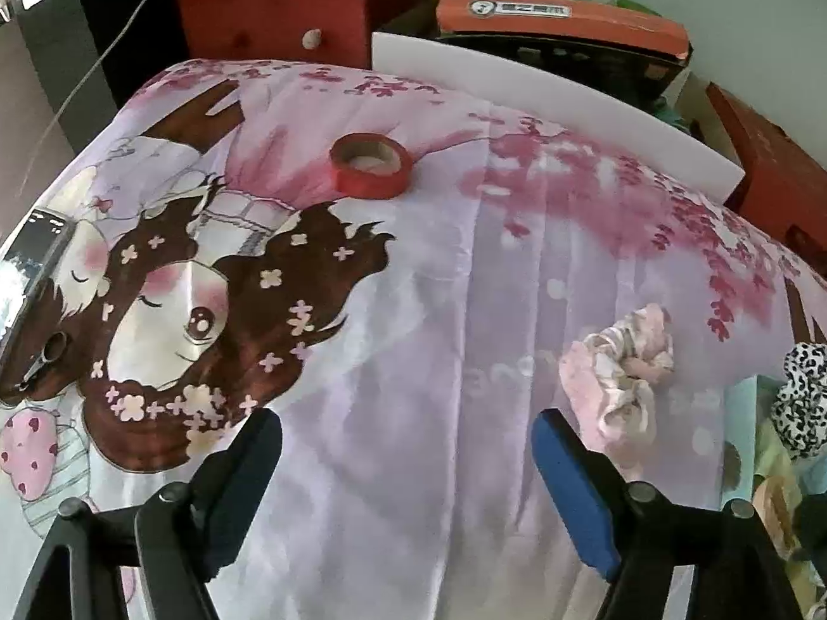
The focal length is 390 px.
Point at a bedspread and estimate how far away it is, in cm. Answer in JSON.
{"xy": [403, 331], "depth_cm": 19.2}
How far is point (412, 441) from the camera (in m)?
0.166
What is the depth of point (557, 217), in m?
0.241
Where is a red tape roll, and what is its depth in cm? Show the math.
Position in the image: (372, 166)
Edge pixels: (331, 166), (412, 166)
Size in pixels = 412 - 331 = 81 px
Actual size: about 5.2 cm
Distance = focal length * actual size / size in pixels = 390 * 5.2 / 81 = 25.0 cm
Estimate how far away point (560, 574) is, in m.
0.136
